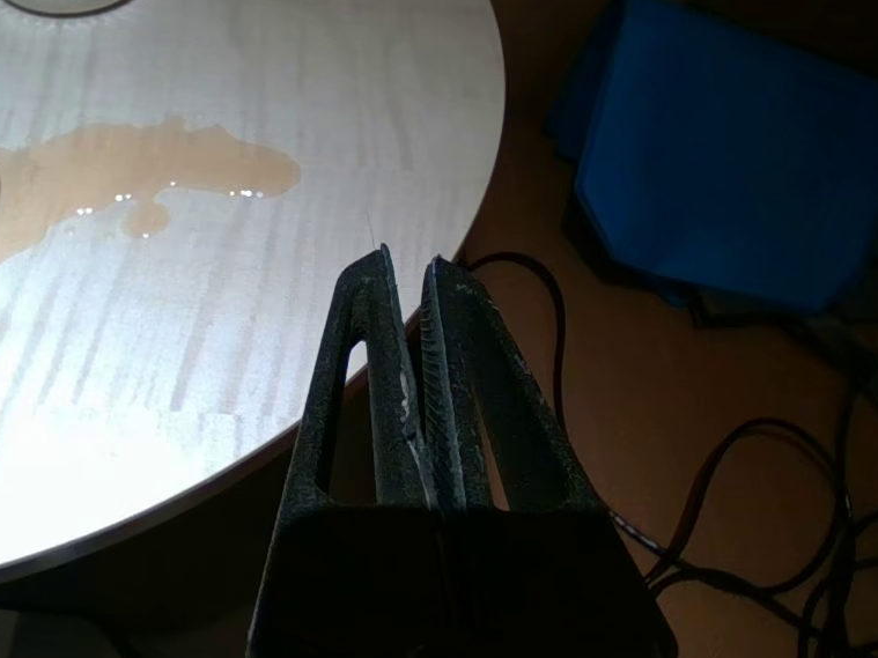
- Determine the 3D coordinates of the tea puddle in the camera frame, defined as x forward, y right, z down, and express them in millimeters.
= 347, -119, -64
